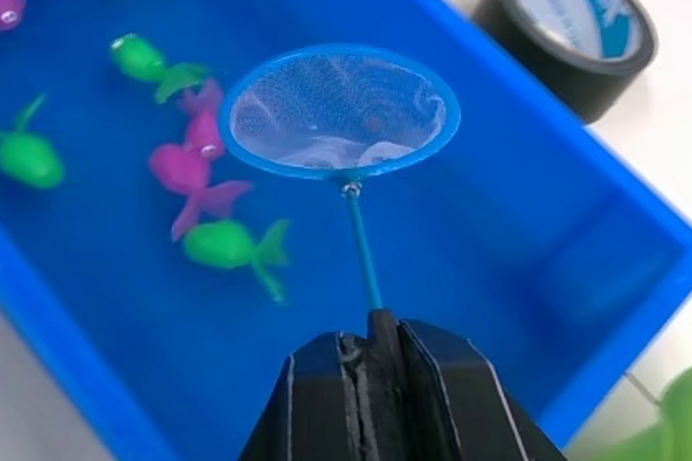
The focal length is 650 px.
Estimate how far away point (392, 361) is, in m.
0.08
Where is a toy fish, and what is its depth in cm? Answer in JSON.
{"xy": [137, 57], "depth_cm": 25.7}
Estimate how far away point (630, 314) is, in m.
0.21
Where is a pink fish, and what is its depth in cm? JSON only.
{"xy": [182, 171], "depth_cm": 23.9}
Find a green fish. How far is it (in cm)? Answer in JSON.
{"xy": [218, 245], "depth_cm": 22.7}
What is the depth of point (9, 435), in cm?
20.4
